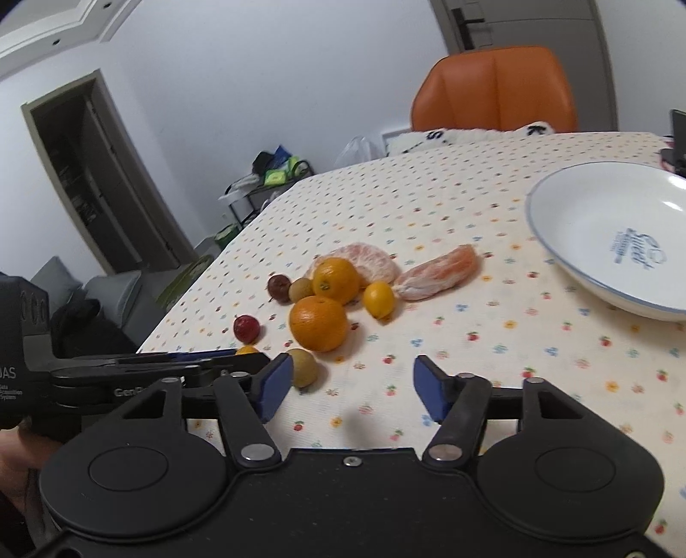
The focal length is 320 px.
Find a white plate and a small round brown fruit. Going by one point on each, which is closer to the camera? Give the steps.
White plate: pixel (611, 223), depth ≈ 20.9 cm
Small round brown fruit: pixel (279, 283), depth ≈ 29.4 cm
Comparison: 20.9 < 29.4
Closer to the camera: white plate
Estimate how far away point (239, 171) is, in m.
2.156
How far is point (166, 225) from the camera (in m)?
2.475
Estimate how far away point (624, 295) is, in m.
0.122
